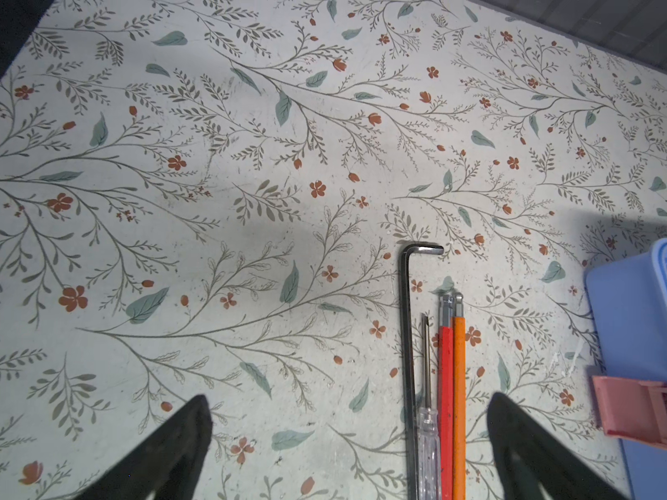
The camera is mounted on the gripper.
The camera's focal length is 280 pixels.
> Camera distance of the spot at (x=84, y=141)? Use mm.
257
> Depth of the spot at (x=557, y=16) from the viewer? Use mm.
422
> Need depth of the spot at (x=444, y=388) from the camera. Use mm.
233
